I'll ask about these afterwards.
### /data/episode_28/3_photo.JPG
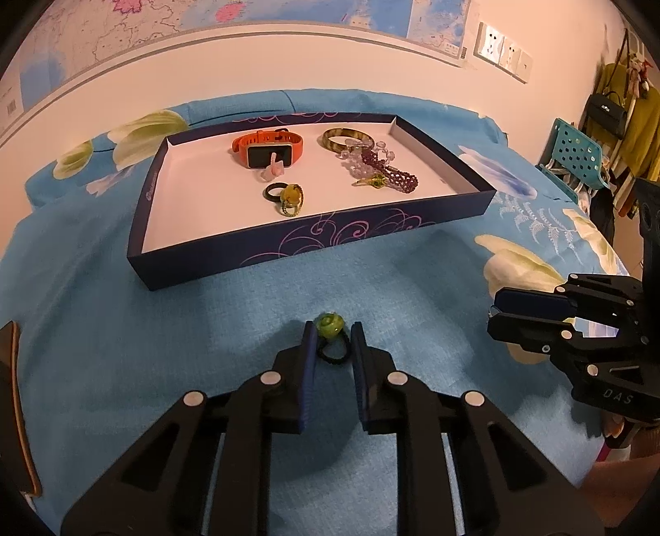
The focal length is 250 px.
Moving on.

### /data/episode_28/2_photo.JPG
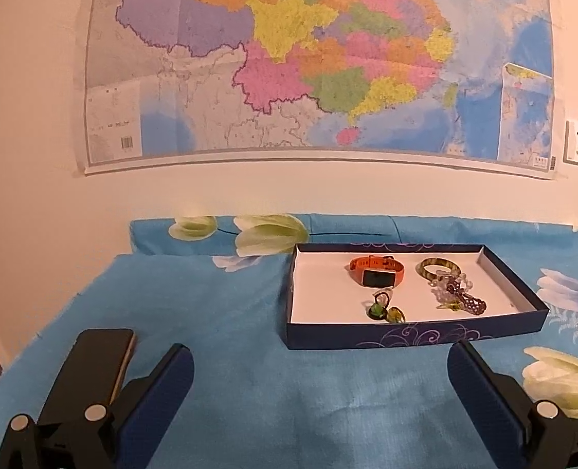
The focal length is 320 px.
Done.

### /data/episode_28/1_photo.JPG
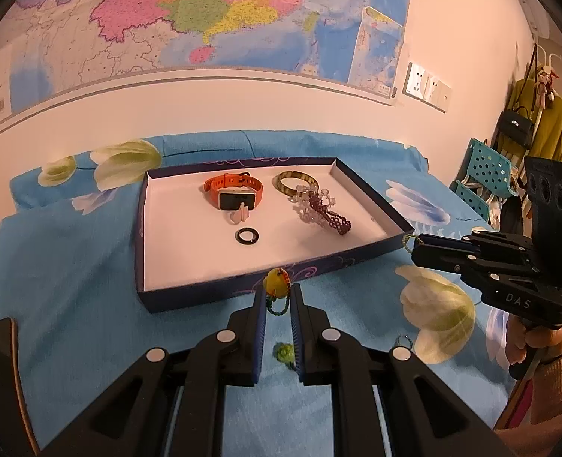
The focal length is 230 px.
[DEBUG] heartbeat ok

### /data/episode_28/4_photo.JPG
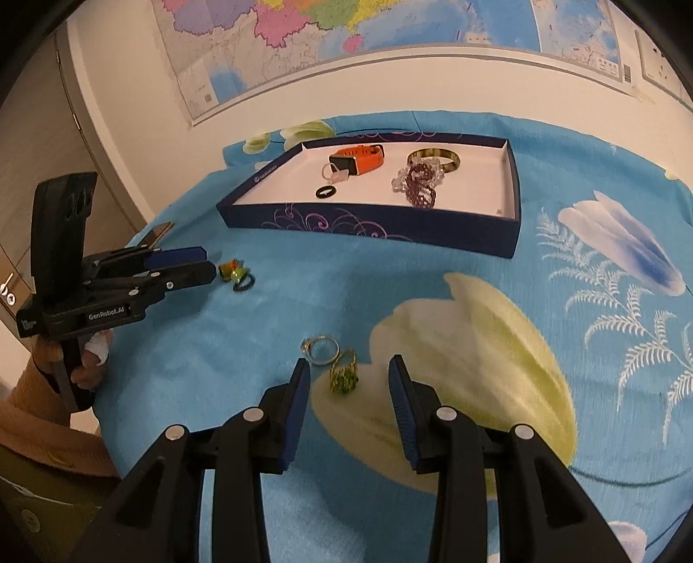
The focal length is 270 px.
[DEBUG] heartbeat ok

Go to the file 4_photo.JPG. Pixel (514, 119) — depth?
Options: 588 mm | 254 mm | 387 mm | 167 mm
254 mm
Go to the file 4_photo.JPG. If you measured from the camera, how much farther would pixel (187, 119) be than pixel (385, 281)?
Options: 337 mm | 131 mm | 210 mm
337 mm
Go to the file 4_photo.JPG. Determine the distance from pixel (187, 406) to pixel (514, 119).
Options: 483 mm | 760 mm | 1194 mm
483 mm
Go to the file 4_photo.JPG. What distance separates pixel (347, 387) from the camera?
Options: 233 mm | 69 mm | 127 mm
127 mm
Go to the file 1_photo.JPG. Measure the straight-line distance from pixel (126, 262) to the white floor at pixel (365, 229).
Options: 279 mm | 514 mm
279 mm
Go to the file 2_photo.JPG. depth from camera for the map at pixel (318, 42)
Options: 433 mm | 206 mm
433 mm
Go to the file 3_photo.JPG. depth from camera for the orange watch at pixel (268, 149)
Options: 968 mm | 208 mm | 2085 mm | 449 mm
208 mm
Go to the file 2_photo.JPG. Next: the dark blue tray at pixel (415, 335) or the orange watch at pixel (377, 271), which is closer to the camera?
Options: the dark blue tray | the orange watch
the dark blue tray
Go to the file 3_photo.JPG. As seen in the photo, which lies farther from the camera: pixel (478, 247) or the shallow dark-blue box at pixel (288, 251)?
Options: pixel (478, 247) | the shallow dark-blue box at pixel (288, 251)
pixel (478, 247)
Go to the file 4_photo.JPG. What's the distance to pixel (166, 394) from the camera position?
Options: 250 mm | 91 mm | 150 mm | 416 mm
150 mm
